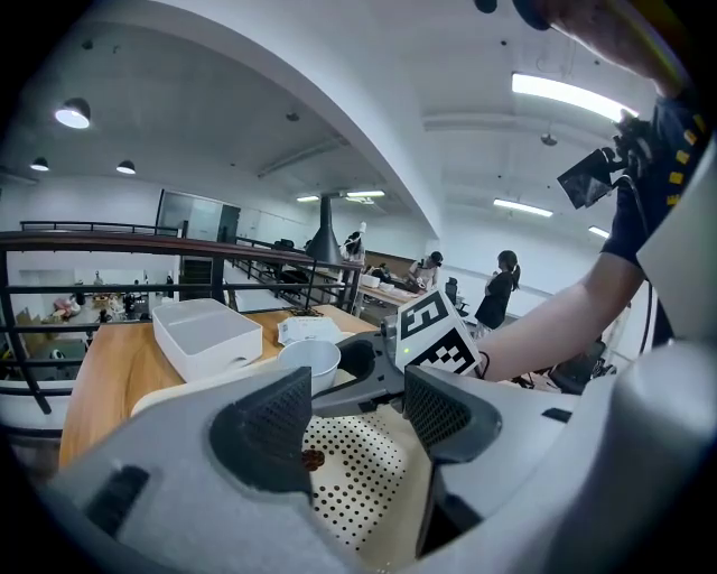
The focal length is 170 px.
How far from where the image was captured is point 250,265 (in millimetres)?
3485

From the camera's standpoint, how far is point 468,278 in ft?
13.249

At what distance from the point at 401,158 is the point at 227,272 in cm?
452.0

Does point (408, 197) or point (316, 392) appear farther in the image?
point (408, 197)

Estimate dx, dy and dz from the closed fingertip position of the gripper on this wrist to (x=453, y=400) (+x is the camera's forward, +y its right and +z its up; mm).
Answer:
(-57, 29, 9)

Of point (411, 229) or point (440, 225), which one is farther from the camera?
point (411, 229)

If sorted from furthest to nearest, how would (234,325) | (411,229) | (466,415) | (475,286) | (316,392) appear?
(411,229) → (475,286) → (234,325) → (316,392) → (466,415)

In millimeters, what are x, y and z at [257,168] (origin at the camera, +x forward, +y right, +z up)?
(4392, -3260, 3854)

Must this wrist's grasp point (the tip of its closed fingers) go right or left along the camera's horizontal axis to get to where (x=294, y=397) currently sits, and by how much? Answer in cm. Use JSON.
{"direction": "left", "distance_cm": 3.8}

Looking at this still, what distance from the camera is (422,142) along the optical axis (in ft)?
7.113

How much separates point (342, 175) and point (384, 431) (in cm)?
539.9

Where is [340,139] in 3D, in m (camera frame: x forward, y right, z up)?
(2.724, -0.333, 2.918)

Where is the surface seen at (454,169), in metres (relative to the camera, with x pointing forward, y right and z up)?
(2.910, 2.095, 2.508)

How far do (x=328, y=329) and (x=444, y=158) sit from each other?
3891 mm

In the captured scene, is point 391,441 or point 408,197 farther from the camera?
point 408,197

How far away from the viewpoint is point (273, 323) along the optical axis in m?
0.586

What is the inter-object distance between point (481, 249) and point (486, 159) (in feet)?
7.469

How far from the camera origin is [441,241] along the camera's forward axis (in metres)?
4.369

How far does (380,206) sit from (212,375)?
5.515 m

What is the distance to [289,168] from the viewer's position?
4.304 m

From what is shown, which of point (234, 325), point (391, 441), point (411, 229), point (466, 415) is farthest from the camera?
point (411, 229)

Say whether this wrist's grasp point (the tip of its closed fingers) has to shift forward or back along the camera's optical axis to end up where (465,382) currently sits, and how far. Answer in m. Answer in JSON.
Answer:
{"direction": "back", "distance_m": 0.050}

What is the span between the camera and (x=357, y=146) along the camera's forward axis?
1.355m

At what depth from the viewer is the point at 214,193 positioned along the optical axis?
12.635 ft

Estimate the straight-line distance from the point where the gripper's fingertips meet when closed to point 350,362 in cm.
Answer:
13.6

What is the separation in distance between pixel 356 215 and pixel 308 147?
111.65 inches

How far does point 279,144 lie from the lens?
3.138 m
